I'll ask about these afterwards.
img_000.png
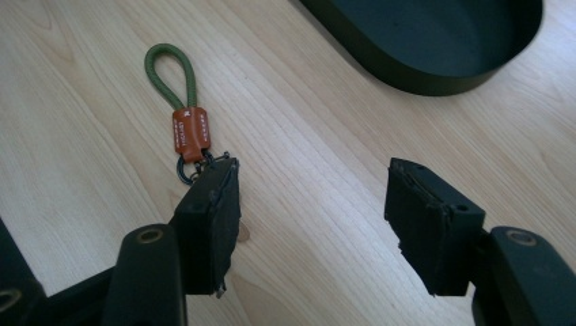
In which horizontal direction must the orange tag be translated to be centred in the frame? right
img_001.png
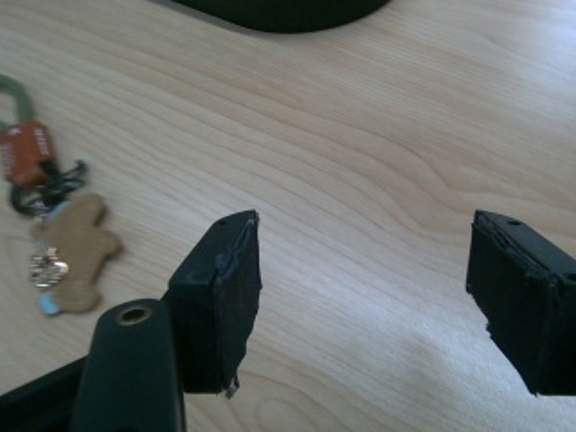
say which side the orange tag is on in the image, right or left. left
